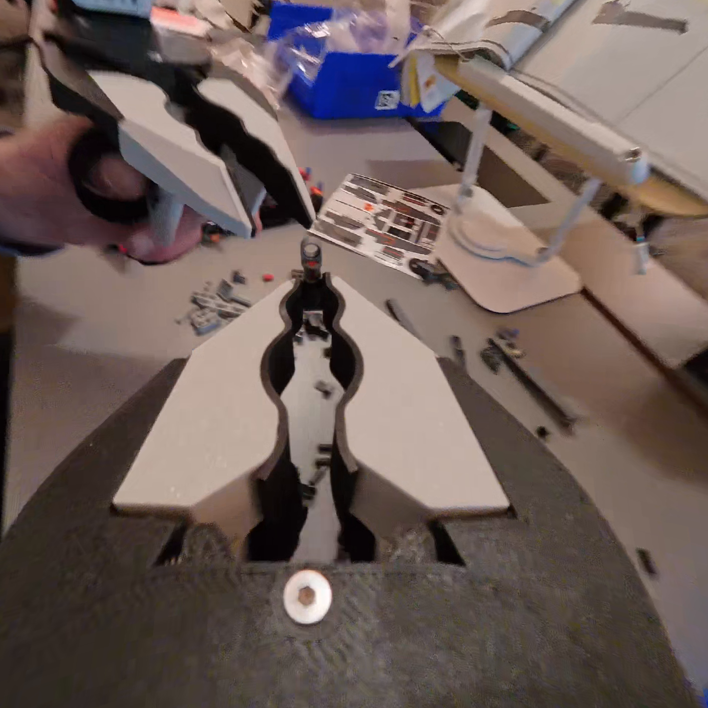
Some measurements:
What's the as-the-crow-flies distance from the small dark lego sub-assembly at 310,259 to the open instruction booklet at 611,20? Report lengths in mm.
~413 mm

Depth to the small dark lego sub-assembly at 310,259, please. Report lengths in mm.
~132 mm

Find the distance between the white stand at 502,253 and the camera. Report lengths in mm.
~509 mm

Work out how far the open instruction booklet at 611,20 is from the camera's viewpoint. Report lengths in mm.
~350 mm

